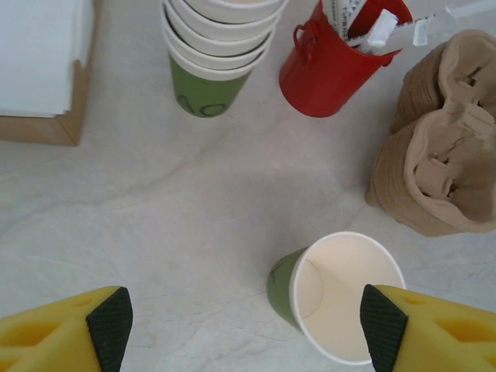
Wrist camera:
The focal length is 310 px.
Cropping away the half of the image without the part of the box near 60,129, which half would be kept, right or left? Answer in JSON.
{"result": "left"}

To hold on to the box near 60,129 for as long as possible while panning, which way should the camera go, right or left? Answer in JSON.
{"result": "left"}

